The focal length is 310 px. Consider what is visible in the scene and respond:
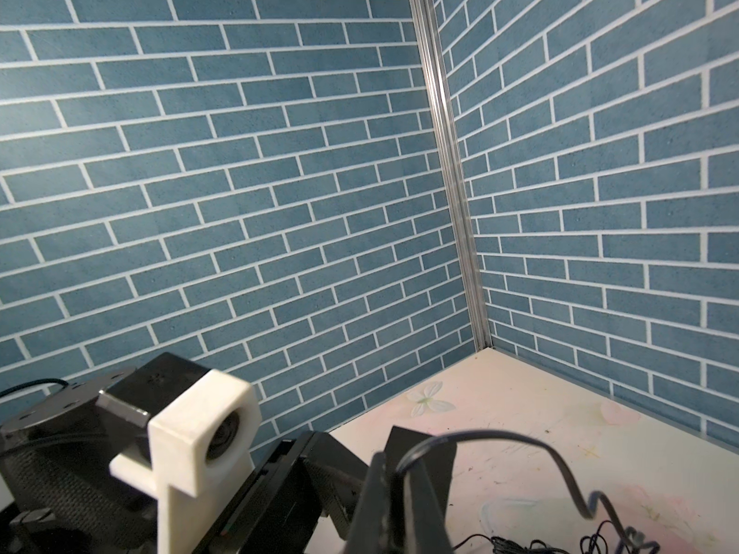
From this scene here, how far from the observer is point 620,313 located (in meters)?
0.46

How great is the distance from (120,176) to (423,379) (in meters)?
0.69

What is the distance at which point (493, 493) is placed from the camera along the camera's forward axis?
394 millimetres

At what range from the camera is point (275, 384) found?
635mm

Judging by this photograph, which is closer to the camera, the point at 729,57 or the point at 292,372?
the point at 729,57

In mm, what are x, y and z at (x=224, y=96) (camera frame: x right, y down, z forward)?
(-241, -284, 559)

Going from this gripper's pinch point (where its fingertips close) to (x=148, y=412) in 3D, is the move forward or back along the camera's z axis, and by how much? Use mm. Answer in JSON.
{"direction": "forward", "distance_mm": 23}

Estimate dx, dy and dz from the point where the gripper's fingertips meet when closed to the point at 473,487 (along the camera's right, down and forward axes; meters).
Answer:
(0.138, 0.218, 0.318)

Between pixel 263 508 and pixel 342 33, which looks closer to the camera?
pixel 263 508

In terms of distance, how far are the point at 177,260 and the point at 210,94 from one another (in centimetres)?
26.4

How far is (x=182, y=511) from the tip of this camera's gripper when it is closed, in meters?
0.09

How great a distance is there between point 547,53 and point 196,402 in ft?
1.95

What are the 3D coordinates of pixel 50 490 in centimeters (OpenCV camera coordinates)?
(-15.7, 9.9, 16.3)

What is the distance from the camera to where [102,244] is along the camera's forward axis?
1.714 feet

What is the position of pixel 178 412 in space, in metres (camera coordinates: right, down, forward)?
(-0.068, 0.046, 0.116)

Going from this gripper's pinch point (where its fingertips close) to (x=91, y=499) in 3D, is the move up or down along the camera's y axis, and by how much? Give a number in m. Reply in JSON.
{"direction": "down", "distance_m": 0.051}

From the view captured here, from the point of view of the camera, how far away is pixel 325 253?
64.7 centimetres

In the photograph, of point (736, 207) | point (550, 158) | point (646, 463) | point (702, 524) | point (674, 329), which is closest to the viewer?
point (702, 524)

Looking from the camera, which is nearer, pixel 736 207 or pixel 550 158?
pixel 736 207

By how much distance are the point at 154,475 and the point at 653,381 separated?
61.7cm

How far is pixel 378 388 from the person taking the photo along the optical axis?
72.0 cm

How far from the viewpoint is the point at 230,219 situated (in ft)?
1.90

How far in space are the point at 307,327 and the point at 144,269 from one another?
28.7cm

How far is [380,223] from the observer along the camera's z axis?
683mm

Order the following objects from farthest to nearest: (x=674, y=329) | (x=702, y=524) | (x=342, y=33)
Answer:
1. (x=342, y=33)
2. (x=674, y=329)
3. (x=702, y=524)

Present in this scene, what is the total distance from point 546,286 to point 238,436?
604 mm

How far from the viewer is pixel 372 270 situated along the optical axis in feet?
2.25
